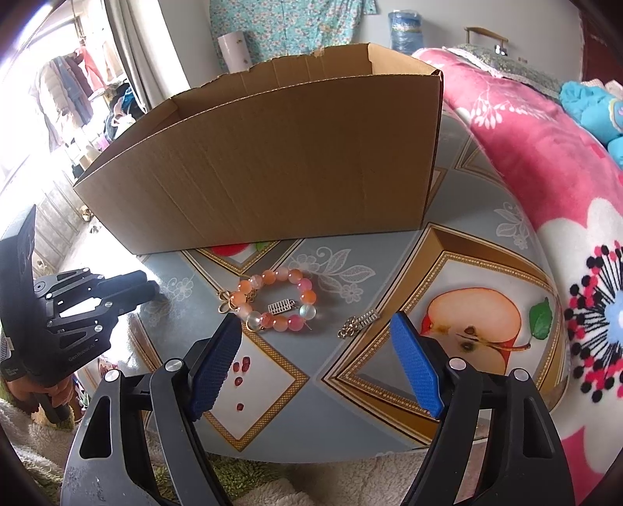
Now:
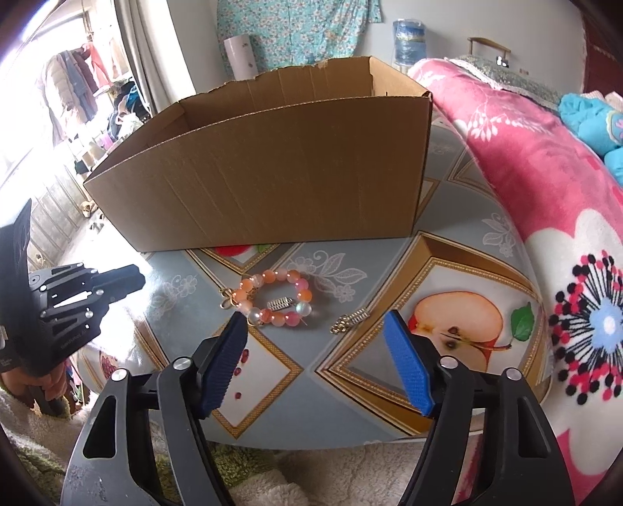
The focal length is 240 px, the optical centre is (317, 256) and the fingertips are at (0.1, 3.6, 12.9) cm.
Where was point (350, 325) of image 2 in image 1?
[359, 328]
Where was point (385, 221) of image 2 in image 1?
[393, 213]
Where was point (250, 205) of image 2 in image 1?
[244, 200]
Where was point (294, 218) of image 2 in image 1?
[293, 212]
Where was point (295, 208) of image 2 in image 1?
[294, 202]
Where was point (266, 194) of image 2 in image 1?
[261, 187]
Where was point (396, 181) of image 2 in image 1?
[404, 168]
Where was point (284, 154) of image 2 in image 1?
[279, 141]
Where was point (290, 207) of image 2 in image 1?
[288, 200]
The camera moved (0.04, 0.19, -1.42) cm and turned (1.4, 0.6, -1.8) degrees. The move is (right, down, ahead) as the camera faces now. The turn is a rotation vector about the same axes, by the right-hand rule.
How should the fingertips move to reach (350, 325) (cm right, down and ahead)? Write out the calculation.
Match in image 1: (359, 328)
Lens distortion: small
Without the rotation = (359, 328) rotated by (-1.4, -0.6, 1.8) degrees = (354, 336)
Parallax in y = 336 - 325 = 11 px
Pixels from centre = 336 - 256 = 80 px
Depth = (focal length * move down - pixels from centre * move ahead) / parallax = (240 * 0.19 - 80 * (-1.42)) / 11 = (45.6 - (-113.6)) / 11 = 159.2 / 11 = 14.5 cm
Right of the camera = (x - centre x) * depth / focal length = (350 - 317) * 14.5 / 240 = 2.0 cm
Down from the camera = (y - centre y) * depth / focal length = (325 - 256) * 14.5 / 240 = 4.2 cm
Offset = (right, down, depth) - fingertips = (2.0, 4.2, 14.5) - (0.1, 3.6, 12.9) = (1.9, 0.6, 1.6) cm
Would closing now pinch that exact spot? maybe
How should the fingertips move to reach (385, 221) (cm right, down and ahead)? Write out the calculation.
Match in image 1: (393, 213)
Lens distortion: small
Without the rotation = (393, 213) rotated by (-1.4, -0.6, 1.8) degrees = (391, 222)
Parallax in x = 391 - 385 = 6 px, too small to triangulate
Estimated depth ≈ 17.0 cm
Right of the camera ≈ 5.0 cm
Down from the camera ≈ -2.5 cm
Offset = (right, down, depth) - fingertips = (5.0, -2.5, 17.0) - (0.1, 3.6, 12.9) = (4.9, -6.1, 4.1) cm
Would closing now pinch that exact spot? no
